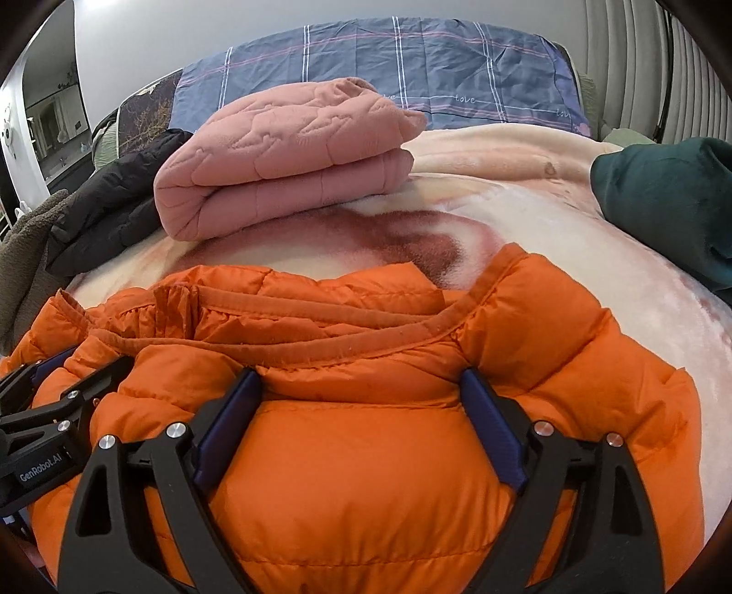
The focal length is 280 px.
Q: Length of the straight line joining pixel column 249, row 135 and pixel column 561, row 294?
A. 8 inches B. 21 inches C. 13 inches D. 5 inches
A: A.
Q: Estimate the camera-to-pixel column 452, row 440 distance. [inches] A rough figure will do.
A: 3 inches
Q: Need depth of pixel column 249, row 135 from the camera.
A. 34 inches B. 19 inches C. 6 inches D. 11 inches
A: C.
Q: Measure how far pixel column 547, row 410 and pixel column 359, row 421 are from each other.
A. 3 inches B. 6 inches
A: A.
